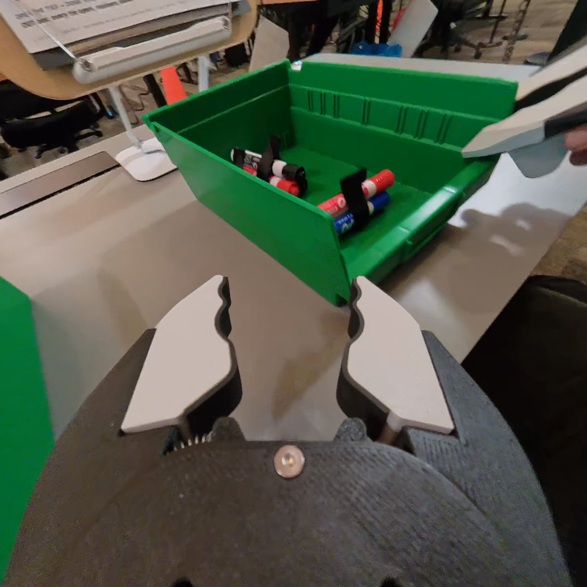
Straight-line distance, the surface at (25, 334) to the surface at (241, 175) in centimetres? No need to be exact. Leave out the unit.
24
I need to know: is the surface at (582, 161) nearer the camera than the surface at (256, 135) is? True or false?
true
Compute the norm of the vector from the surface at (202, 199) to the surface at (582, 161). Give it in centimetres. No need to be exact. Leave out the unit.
39
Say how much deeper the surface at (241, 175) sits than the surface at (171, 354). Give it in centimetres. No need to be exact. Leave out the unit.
9
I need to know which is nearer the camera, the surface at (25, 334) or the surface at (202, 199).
surface at (25, 334)
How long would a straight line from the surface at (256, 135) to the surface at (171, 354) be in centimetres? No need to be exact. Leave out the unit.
36
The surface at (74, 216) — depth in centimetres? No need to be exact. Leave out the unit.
36
